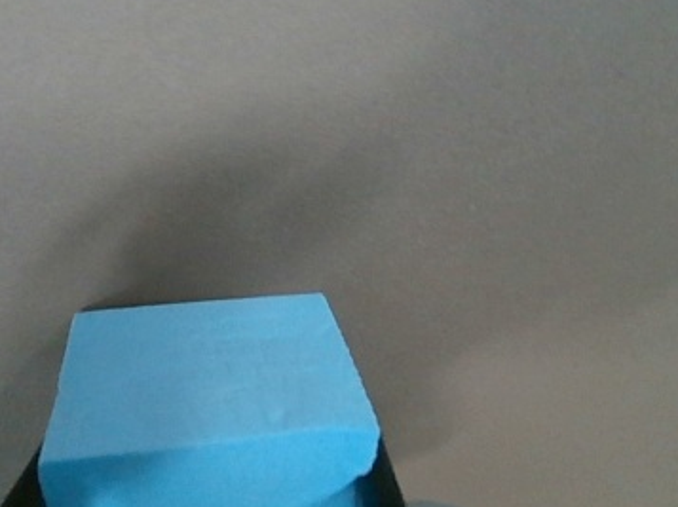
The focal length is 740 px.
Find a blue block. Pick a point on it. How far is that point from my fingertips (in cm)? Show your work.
Where the fingertips would meet: pixel (214, 462), depth ~ 16.4 cm
Blue block: pixel (213, 433), depth ~ 12.8 cm
Ahead = object depth - fingertip depth = 12.8 - 16.4 = -3.6 cm
Right of the fingertips ~ 0.2 cm
Down from the fingertips ~ -1.8 cm
Straight-line distance = sqrt(ahead**2 + right**2 + down**2) = sqrt((-3.6)**2 + 0.2**2 + (-1.8)**2) = 4.0 cm
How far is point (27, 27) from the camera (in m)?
0.160
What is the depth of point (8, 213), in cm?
17.2
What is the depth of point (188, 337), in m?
0.160
